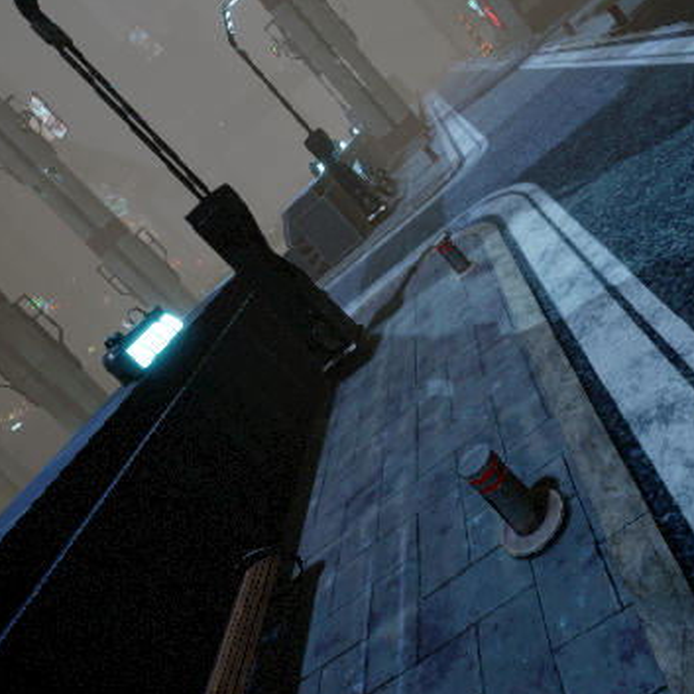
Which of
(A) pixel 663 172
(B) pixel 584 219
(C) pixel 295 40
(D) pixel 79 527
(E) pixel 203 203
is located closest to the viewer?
(D) pixel 79 527

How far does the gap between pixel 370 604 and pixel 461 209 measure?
27.3 ft

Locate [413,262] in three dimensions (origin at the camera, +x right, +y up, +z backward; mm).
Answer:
(1234, 1553, -11127)

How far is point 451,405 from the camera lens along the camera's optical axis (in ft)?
19.4

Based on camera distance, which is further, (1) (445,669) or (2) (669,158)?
(2) (669,158)

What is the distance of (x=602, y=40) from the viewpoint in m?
14.1

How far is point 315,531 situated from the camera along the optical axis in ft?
20.1

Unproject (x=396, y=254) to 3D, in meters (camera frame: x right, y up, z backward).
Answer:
(1.03, 1.91, -12.57)

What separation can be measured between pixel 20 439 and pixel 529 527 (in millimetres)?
63345

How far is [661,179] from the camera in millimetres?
6071

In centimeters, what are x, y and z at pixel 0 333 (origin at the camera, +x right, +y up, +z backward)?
(-1254, 73, -2455)

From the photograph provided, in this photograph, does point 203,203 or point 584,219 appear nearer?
point 584,219

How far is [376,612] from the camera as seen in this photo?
14.9 ft

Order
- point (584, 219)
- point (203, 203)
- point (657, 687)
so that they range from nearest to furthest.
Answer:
point (657, 687) → point (584, 219) → point (203, 203)

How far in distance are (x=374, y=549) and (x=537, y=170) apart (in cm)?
696

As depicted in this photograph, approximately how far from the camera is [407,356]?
771 cm

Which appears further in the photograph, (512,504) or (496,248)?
(496,248)

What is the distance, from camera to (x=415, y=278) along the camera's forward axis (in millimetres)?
10143

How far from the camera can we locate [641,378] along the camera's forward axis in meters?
4.13

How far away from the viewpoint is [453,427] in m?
5.59

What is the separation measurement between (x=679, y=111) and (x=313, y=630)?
6.87 meters

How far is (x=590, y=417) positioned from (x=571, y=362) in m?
0.82

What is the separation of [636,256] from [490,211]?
4793 mm
